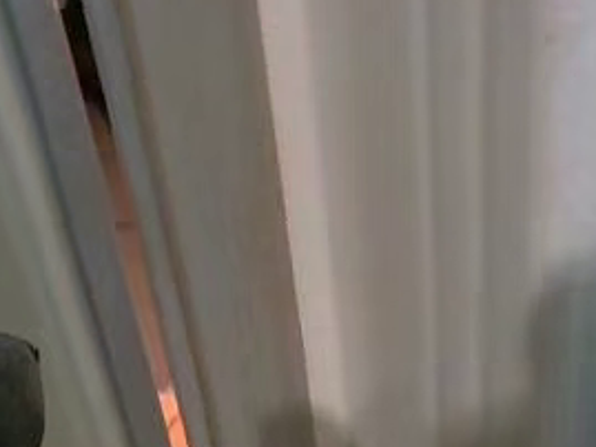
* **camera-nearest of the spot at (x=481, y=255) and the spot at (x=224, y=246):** spot at (x=481, y=255)
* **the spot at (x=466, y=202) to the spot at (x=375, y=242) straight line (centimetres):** 1.3
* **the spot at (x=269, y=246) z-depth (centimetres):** 11.6
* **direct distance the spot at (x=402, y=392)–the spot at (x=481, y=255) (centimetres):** 2.4
